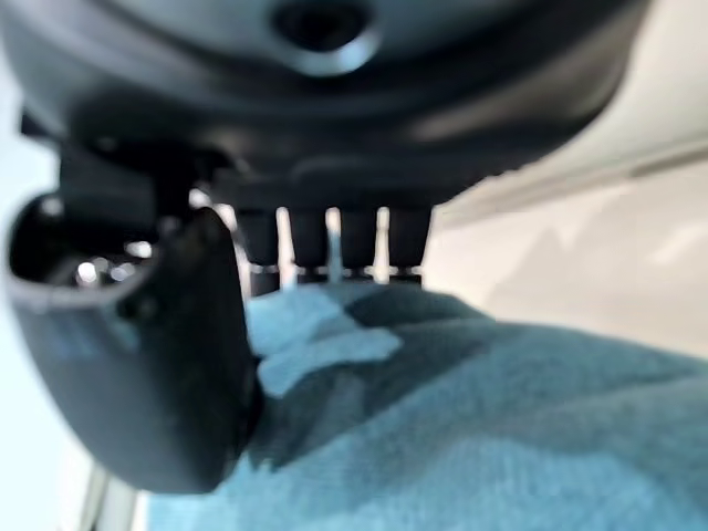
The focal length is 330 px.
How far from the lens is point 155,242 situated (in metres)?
0.062

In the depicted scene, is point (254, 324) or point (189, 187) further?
point (254, 324)

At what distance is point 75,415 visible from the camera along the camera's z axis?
0.067 meters

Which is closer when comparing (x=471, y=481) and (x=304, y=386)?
(x=471, y=481)

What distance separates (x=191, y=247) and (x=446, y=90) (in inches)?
2.00

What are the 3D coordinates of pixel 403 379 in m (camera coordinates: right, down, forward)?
(0.012, 0.025, 0.082)

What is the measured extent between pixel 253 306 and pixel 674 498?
105 millimetres

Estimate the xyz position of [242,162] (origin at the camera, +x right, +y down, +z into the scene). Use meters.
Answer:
(-0.021, -0.022, 0.064)

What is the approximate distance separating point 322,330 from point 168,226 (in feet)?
0.175

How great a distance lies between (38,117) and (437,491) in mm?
98

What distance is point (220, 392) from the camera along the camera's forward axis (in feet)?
0.242

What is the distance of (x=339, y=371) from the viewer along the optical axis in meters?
0.091

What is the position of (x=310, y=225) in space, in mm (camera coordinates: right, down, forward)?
(-14, -17, 110)

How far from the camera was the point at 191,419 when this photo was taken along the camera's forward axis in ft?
0.235

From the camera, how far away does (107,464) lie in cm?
7.5

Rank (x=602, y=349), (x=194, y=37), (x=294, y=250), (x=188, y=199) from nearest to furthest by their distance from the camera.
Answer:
(x=194, y=37) < (x=188, y=199) < (x=602, y=349) < (x=294, y=250)

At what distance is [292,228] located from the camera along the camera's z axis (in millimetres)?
108

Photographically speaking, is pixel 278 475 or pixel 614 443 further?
pixel 278 475

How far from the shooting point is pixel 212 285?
2.58 inches

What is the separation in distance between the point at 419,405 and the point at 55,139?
0.088 meters

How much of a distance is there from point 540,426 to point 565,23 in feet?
0.222

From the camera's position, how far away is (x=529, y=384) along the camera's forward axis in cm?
7.6

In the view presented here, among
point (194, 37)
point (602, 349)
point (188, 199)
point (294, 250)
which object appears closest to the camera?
point (194, 37)
